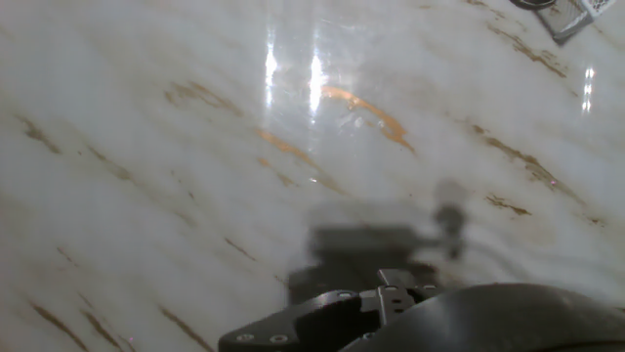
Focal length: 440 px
By my estimate, point (x=432, y=259) is 429 millimeters from the camera.
Point (x=368, y=138) appears at a camera distance of 422 millimeters.
The straight-line distance between point (x=432, y=259) and point (x=210, y=149) is 238 millimeters.
The depth at point (x=12, y=223) is 420 millimeters.
